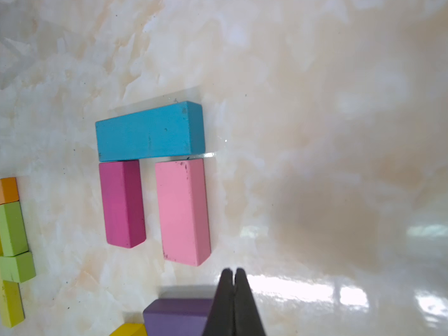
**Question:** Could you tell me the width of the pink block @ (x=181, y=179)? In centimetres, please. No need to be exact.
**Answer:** 3 centimetres

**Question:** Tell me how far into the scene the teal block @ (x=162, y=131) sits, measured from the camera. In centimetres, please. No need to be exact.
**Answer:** 13 centimetres

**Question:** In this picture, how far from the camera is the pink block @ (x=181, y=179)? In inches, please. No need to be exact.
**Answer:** 5 inches

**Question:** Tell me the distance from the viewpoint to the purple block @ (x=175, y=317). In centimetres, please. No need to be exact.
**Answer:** 14 centimetres

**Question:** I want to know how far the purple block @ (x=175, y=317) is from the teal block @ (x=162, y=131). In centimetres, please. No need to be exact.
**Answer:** 11 centimetres

